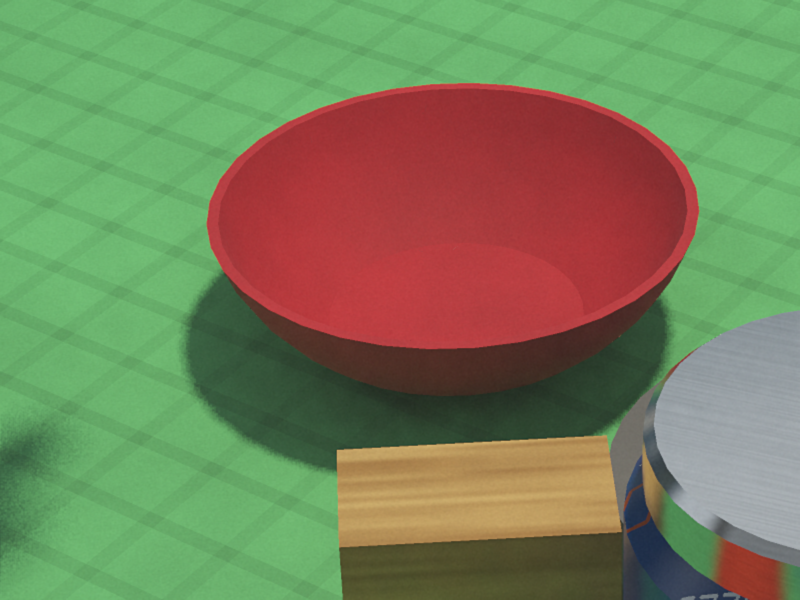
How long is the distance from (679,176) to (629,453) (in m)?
0.102

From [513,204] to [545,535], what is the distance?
19.5cm

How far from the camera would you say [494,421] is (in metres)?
0.707

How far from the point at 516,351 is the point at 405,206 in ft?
0.351

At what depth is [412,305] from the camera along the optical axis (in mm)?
744

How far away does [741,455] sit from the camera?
0.508 meters

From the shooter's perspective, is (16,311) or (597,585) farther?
(16,311)

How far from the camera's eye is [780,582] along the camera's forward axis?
489mm

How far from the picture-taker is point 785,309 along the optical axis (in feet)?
2.433

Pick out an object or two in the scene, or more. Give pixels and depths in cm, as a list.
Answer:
- bowl (453, 233): 76.8 cm

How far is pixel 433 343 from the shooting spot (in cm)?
67.1

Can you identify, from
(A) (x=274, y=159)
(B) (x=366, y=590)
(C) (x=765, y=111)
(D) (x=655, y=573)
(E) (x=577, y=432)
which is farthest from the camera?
(C) (x=765, y=111)

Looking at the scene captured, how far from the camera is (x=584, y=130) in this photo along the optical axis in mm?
760

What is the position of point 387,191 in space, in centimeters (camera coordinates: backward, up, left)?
(-77.0, 3.0, 0.3)

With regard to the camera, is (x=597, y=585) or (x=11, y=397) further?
(x=11, y=397)

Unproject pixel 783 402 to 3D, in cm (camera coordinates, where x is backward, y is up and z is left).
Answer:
(-52.0, -1.9, -7.1)

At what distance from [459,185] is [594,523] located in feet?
0.653

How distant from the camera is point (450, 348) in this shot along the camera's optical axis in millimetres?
669
